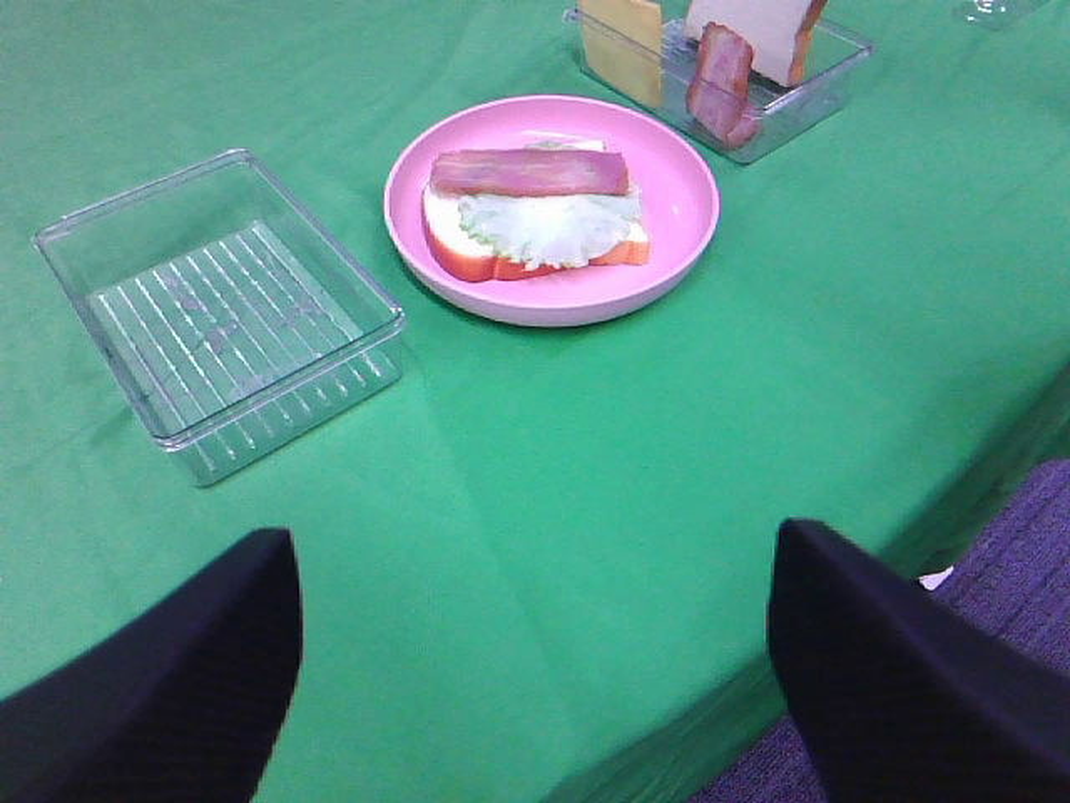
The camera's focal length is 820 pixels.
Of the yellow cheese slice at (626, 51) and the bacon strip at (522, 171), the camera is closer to the bacon strip.
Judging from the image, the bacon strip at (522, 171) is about 126 mm long.
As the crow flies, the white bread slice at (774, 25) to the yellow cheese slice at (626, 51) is 116 mm.
